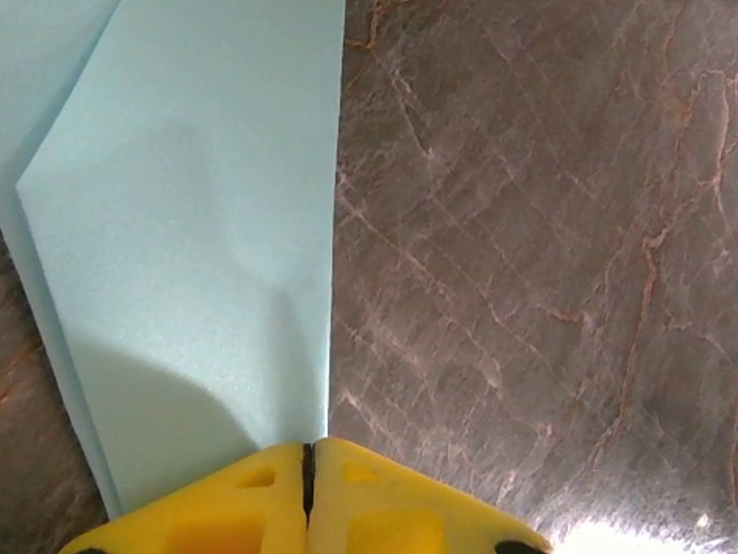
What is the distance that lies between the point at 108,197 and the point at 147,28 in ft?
0.079

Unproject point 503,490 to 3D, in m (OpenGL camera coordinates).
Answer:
(0.027, -0.043, -0.128)

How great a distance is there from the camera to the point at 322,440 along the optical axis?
0.090m

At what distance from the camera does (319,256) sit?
0.099 metres

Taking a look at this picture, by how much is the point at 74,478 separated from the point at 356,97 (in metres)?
0.075

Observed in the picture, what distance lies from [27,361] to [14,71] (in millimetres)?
36

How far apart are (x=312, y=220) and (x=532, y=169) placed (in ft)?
0.206

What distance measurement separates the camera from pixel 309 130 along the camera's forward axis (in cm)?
9.8

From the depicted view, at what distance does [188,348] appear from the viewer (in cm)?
8.4

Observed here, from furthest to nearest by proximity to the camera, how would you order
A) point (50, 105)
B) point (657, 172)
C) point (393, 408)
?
point (657, 172) > point (393, 408) > point (50, 105)

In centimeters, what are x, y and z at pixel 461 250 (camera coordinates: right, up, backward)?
(1.8, 0.5, -12.3)

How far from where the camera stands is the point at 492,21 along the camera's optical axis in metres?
0.133

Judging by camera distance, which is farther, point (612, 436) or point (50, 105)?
point (612, 436)

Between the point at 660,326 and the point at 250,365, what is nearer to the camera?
the point at 250,365

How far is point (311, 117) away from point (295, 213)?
1.6 cm

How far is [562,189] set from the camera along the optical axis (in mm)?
146

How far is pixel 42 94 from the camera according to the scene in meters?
0.072

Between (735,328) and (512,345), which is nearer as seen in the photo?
(512,345)

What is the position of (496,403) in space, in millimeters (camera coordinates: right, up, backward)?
(25, -25, -128)

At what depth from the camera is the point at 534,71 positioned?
142 mm

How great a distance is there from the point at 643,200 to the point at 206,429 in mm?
133

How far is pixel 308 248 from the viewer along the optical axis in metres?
0.098

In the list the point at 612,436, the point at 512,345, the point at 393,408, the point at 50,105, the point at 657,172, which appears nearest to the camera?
the point at 50,105
